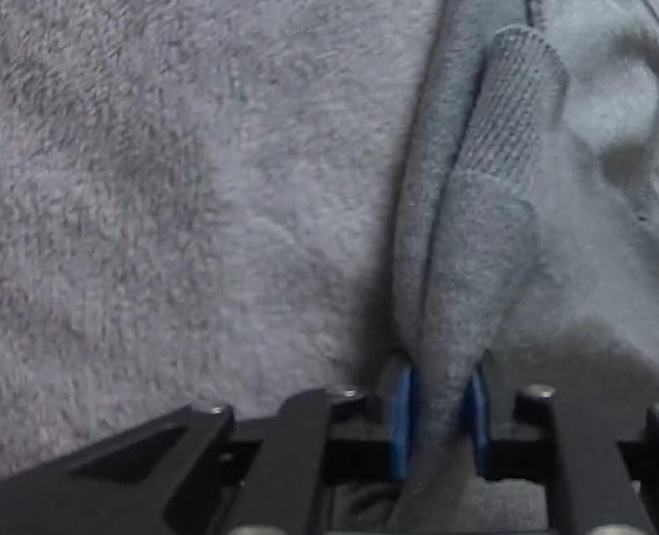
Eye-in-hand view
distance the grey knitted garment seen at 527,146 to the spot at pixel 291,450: 13.4 cm
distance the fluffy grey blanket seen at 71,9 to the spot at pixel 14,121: 3.0 cm
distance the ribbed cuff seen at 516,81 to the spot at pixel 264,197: 9.4 cm
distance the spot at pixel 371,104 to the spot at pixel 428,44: 4.0 cm
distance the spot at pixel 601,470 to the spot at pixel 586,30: 25.3 cm
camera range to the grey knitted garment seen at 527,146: 18.2 cm
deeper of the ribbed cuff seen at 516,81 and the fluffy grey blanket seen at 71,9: the ribbed cuff
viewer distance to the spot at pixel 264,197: 15.8 cm
